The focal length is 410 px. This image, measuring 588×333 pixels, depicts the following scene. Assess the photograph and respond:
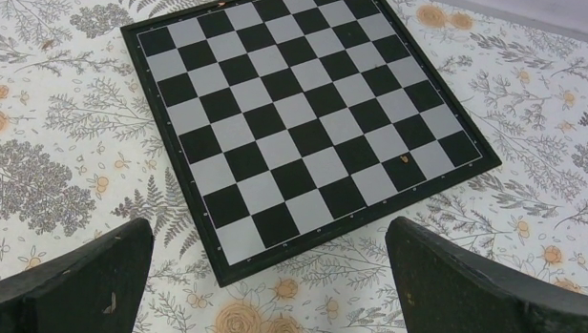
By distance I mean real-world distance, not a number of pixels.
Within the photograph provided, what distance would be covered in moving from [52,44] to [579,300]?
541mm

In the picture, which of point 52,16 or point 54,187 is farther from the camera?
point 52,16

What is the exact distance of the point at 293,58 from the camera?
0.472 metres

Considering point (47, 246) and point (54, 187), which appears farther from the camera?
point (54, 187)

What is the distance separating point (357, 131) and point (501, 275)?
0.355 m

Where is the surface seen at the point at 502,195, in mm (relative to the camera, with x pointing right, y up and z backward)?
(223, -31, -453)

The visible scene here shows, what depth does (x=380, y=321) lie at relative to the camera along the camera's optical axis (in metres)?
0.382

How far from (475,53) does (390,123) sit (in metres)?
0.179

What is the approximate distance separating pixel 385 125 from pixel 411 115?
0.034 metres

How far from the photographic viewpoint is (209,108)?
0.432 meters

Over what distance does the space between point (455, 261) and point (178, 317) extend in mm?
318

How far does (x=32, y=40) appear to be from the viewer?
0.467m

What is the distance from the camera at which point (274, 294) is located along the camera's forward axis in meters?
0.380

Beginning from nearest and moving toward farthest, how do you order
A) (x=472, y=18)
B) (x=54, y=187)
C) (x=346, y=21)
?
(x=54, y=187) < (x=346, y=21) < (x=472, y=18)

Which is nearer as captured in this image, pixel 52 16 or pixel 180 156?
pixel 180 156

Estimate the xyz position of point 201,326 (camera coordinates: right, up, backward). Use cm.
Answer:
(-8.3, -14.3, -36.1)

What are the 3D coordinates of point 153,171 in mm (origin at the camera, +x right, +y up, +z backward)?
(-145, -5, -417)

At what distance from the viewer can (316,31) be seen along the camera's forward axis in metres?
0.492

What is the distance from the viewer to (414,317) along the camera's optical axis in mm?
124

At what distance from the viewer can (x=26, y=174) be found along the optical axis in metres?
0.399

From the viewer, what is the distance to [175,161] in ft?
1.321

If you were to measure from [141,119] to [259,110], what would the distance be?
12.8 cm

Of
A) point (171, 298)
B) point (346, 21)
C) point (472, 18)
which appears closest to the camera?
point (171, 298)
